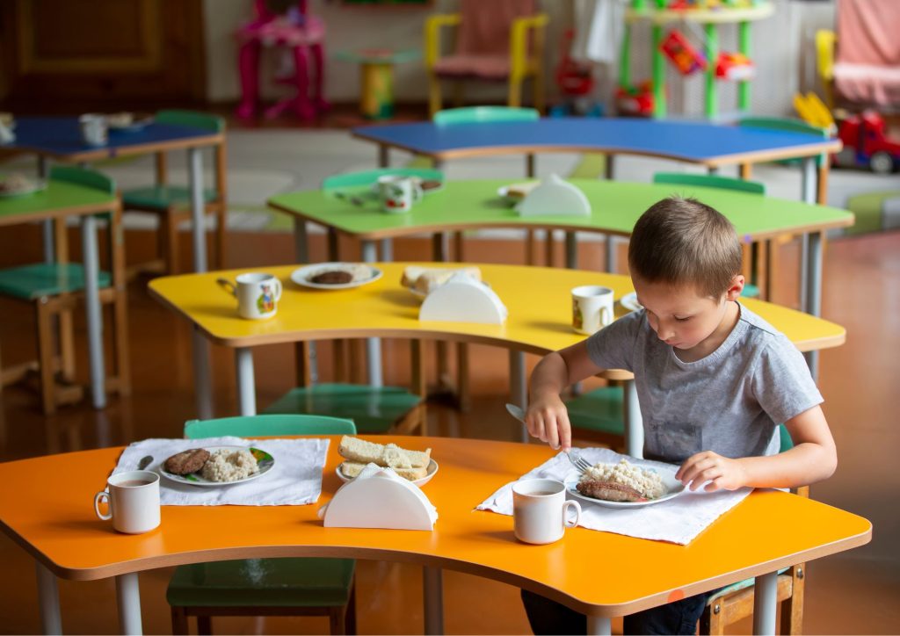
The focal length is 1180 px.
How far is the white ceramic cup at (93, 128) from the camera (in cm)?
450.8
